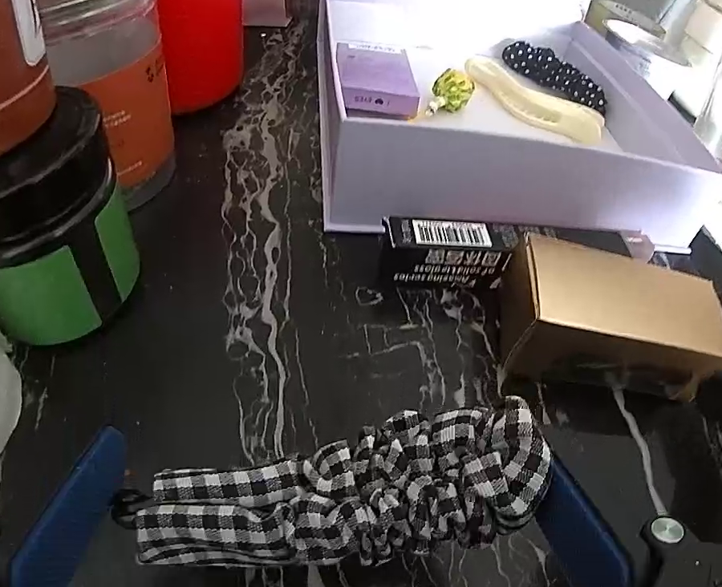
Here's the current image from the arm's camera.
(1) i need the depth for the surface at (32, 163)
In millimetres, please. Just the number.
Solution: 120
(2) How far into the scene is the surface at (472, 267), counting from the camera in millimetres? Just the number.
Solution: 202
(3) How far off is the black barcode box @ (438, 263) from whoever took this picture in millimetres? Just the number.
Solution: 199
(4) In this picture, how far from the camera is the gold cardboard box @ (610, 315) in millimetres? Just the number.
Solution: 164
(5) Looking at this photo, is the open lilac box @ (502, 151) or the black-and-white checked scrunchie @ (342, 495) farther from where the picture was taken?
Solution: open lilac box
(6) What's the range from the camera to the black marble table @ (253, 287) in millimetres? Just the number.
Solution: 201
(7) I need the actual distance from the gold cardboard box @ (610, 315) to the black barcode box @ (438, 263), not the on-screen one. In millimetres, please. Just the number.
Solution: 72
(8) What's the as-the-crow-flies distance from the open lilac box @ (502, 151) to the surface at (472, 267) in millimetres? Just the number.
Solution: 51
